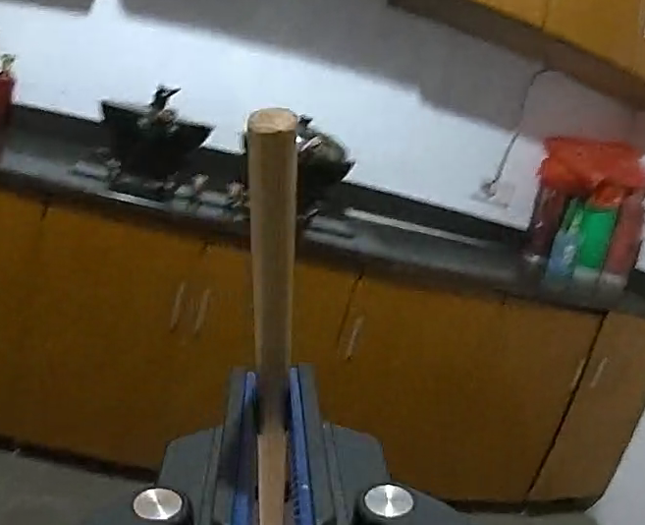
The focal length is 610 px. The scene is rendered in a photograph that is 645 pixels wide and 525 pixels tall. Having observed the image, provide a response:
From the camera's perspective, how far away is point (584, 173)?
195.8 cm

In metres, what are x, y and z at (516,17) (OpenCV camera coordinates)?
(0.580, -0.704, 1.608)

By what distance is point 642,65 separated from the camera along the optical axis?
1740mm

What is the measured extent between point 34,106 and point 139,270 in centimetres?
77.5

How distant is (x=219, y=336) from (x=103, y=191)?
0.44 meters

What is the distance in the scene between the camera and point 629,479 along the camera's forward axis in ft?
6.03

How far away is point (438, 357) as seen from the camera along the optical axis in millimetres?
1589

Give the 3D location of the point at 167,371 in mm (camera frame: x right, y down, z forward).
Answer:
(-376, 268, 1435)

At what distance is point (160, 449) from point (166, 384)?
19.6 cm

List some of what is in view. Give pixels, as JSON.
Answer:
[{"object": "chopstick", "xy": [272, 282]}]

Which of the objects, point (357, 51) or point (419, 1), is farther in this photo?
point (357, 51)

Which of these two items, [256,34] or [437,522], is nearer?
[437,522]

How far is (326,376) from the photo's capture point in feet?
5.02

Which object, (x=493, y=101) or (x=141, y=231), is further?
(x=493, y=101)

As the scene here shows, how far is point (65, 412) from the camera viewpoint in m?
1.41

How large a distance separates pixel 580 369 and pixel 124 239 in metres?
1.35

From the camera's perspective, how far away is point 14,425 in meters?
1.39

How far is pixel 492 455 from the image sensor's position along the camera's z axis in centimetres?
172.9
